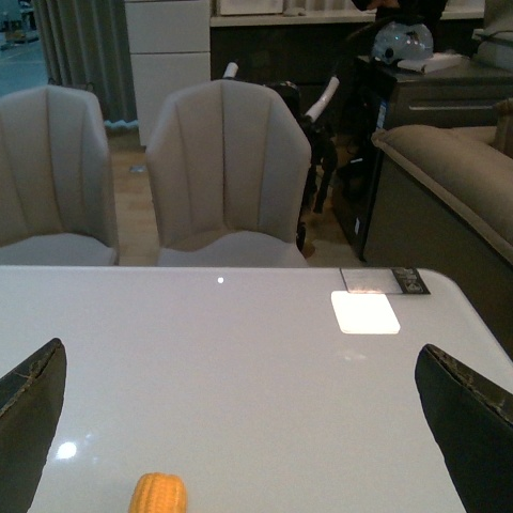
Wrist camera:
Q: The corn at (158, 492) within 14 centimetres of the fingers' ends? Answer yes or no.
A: no
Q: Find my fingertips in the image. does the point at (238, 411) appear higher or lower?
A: lower
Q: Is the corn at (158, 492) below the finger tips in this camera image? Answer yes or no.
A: yes
